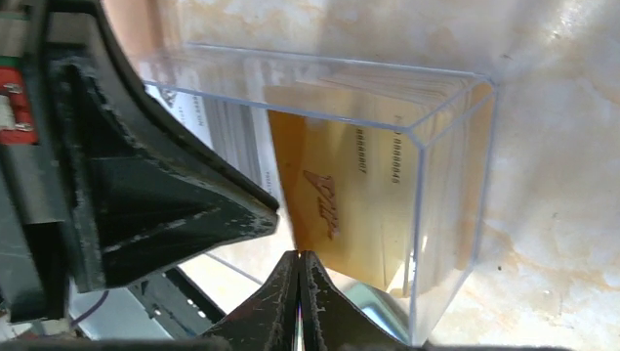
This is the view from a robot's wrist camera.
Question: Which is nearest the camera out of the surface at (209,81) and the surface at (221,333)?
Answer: the surface at (221,333)

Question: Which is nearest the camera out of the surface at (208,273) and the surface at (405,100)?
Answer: the surface at (405,100)

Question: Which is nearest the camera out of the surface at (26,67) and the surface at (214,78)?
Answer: the surface at (26,67)

